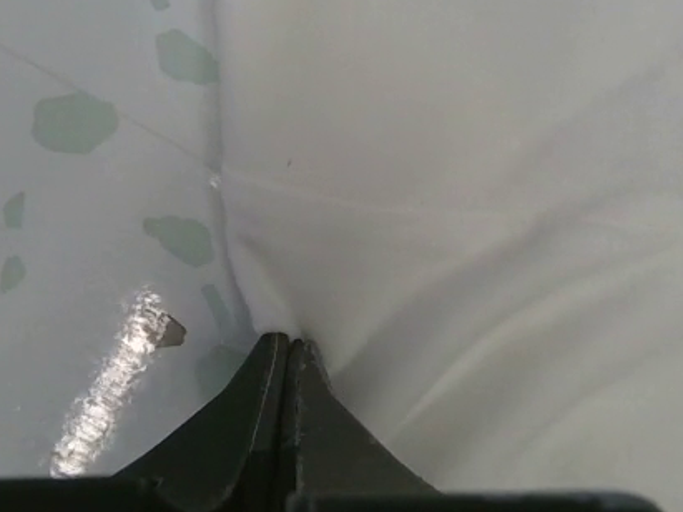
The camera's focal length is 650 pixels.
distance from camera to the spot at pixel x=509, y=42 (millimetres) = 144
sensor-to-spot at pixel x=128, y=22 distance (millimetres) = 137
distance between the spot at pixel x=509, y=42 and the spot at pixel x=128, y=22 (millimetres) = 84
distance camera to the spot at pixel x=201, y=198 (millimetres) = 145
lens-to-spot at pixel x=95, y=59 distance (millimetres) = 138
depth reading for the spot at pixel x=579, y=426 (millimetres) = 159
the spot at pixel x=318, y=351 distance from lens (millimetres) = 151
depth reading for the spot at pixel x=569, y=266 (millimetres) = 152
